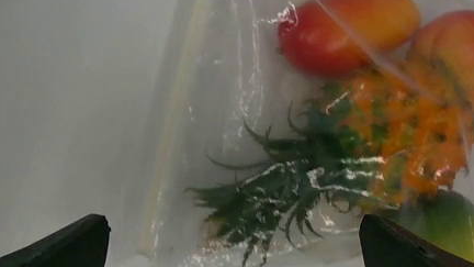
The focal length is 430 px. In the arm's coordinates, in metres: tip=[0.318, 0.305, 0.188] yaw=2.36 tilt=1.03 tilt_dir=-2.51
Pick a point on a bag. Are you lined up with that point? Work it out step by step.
Bag: at (329, 95)
Spot straight below the gripper: (175, 224)
Gap right in the picture ≈ 0.099 m
Gap up in the picture ≈ 0.090 m
Picture right, in the arm's axes = (cos(yaw), sin(yaw)) = (cos(2.36), sin(2.36)) = (-0.710, 0.704)
Picture up, in the arm's axes = (-sin(yaw), cos(yaw)) = (-0.704, -0.710)
Move = gap right × picture right + gap up × picture up = 0.099 × (-0.710, 0.704) + 0.090 × (-0.704, -0.710) = (-0.134, 0.006) m
New position = tip + move = (0.318, 0.305) + (-0.134, 0.006) = (0.184, 0.311) m
Distance to move = √((-0.134)² + 0.006²) = 0.134 m
Lined up (within 0.02 m)? 0.134 ≥ 0.02, so no
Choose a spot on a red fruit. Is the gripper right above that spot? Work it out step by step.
Red fruit: at (317, 41)
Spot straight below the gripper: (175, 224)
Gap right in the picture ≈ 0.087 m
Gap up in the picture ≈ 0.125 m
Picture right, in the arm's axes = (cos(yaw), sin(yaw)) = (cos(2.36), sin(2.36)) = (-0.710, 0.704)
Picture up, in the arm's axes = (-sin(yaw), cos(yaw)) = (-0.704, -0.710)
Move = gap right × picture right + gap up × picture up = 0.087 × (-0.710, 0.704) + 0.125 × (-0.704, -0.710) = (-0.150, -0.028) m
New position = tip + move = (0.318, 0.305) + (-0.150, -0.028) = (0.168, 0.277) m
Distance to move = √((-0.150)² + (-0.028)²) = 0.153 m
Lined up (within 0.02 m)? 0.153 ≥ 0.02, so no
